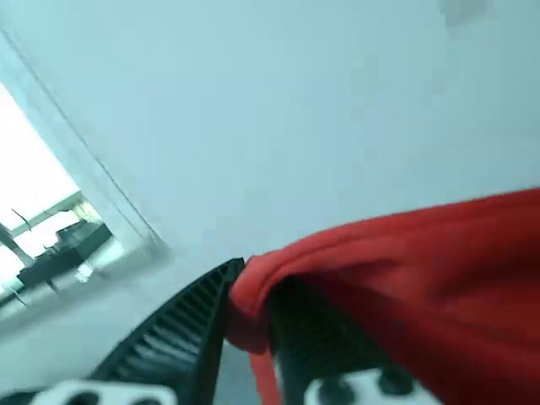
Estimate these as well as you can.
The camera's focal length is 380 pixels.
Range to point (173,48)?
Approx. 54.2 cm.
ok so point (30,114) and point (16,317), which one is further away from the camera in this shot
Point (16,317).
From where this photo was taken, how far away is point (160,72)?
Approx. 55.3 cm.
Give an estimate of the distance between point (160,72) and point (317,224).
Approx. 33.6 cm.
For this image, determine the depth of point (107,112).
Approx. 57.1 cm.
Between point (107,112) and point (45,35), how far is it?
Approx. 13.2 cm.
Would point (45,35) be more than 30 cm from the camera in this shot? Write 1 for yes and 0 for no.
1
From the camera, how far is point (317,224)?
Approx. 63.2 cm.
